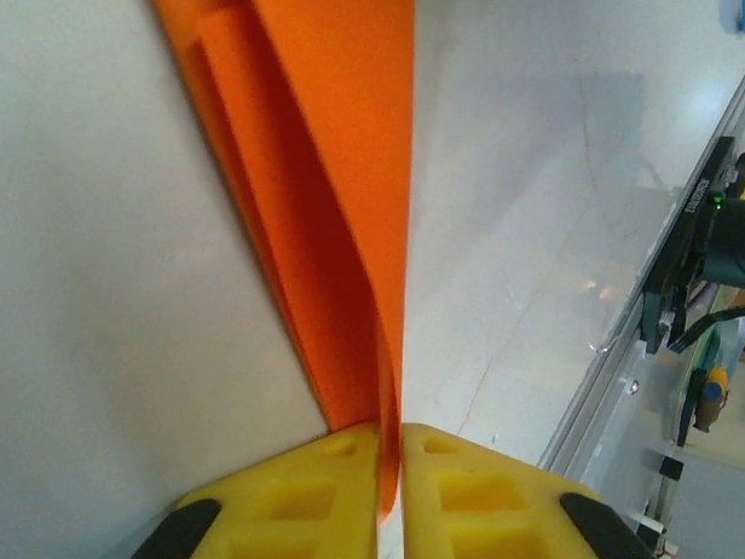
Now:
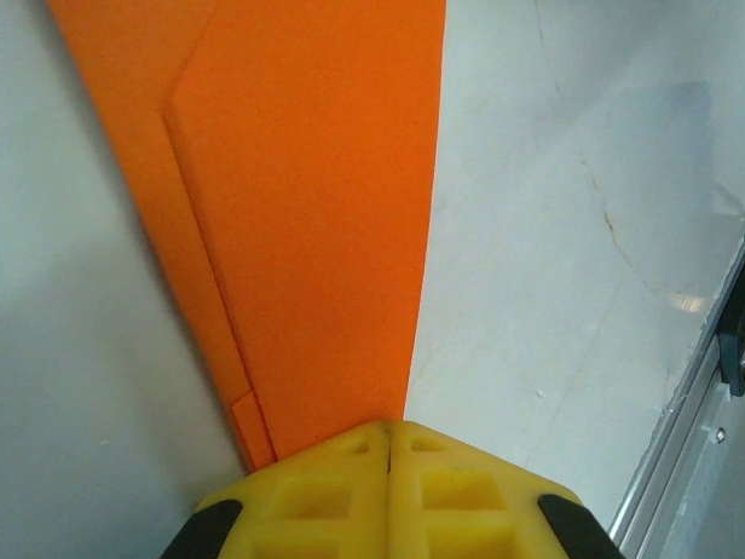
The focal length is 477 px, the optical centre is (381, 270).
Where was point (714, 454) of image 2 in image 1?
[627, 404]
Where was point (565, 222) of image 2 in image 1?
[551, 121]
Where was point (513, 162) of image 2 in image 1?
[518, 33]
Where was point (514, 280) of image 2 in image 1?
[503, 164]
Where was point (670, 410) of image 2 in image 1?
[601, 354]
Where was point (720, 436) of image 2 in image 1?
[634, 388]
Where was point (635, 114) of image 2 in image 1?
[618, 36]
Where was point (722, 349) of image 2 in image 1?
[645, 307]
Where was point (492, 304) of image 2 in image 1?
[482, 182]
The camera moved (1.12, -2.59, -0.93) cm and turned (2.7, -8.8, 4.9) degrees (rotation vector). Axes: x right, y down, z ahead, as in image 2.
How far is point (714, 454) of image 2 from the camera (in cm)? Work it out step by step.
Match in image 1: (627, 404)
Lens distortion: small
Without the rotation = (627, 404) rotated by (-2.7, 8.8, -4.9) degrees = (747, 416)
Disparity in y = 416 - 454 = -38 px
Pixels from centre = 416 - 270 = 146 px
Depth = (focal length * move down - pixels from centre * move ahead) / disparity = (477 * (-2.59) - 146 * (-0.93)) / (-38) = (-1235.43 - (-135.78)) / (-38) = -1099.65 / (-38) = 28.9 cm
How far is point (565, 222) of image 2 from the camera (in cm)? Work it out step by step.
Match in image 1: (551, 121)
Lens distortion: small
Without the rotation = (551, 121) rotated by (-2.7, 8.8, -4.9) degrees = (622, 118)
Disparity in y = 118 - 222 = -104 px
Pixels from centre = 118 - 270 = -152 px
Depth = (focal length * move down - pixels from centre * move ahead) / disparity = (477 * (-2.59) - (-152) * (-0.93)) / (-104) = (-1235.43 - 141.36) / (-104) = -1376.79 / (-104) = 13.2 cm
